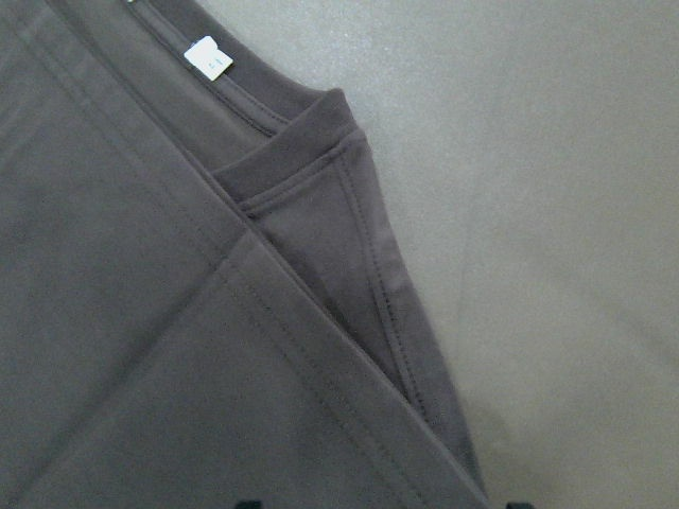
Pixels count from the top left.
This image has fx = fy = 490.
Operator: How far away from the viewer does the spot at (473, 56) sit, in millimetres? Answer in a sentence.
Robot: The distance between the lens and the spot at (473, 56) is 182 millimetres.
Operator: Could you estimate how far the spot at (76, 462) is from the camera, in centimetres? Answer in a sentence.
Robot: The spot at (76, 462) lies at roughly 18 centimetres from the camera.
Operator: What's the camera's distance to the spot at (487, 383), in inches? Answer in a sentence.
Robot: In camera coordinates, the spot at (487, 383) has a depth of 6 inches.
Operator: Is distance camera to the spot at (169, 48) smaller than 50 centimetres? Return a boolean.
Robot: true
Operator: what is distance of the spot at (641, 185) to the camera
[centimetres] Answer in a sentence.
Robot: The spot at (641, 185) has a depth from the camera of 16 centimetres.
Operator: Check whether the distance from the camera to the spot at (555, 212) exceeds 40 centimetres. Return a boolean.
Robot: false
